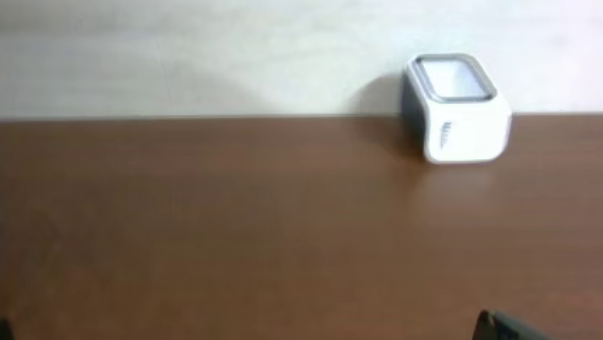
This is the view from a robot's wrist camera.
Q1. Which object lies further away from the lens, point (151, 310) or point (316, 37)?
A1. Point (316, 37) is further away.

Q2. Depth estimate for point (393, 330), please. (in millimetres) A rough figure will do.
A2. It's about 315 millimeters away.

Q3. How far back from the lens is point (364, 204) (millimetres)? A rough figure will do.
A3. I'd say 446 millimeters.

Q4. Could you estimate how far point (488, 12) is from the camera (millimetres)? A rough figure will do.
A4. 596 millimeters from the camera.

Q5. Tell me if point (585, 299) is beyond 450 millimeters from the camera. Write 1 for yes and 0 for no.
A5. 0

